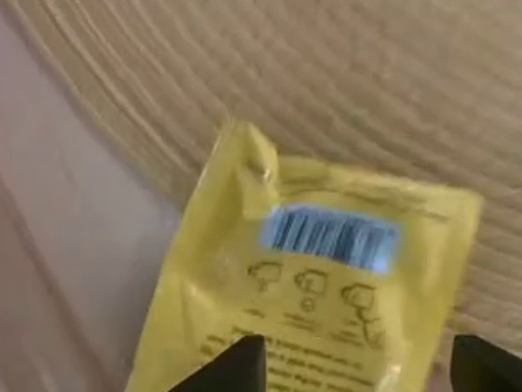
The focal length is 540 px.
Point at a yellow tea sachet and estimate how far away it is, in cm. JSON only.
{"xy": [313, 309], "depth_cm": 11.9}
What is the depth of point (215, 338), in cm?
11.9
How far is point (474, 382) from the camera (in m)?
0.09
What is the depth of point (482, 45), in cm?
12.3
